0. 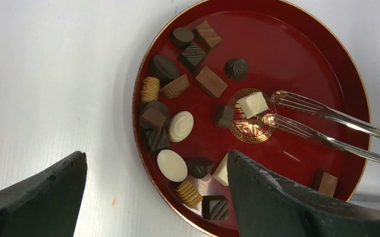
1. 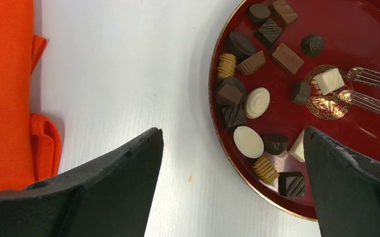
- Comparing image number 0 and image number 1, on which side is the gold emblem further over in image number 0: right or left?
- left
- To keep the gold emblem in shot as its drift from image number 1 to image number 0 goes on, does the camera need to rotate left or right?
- left
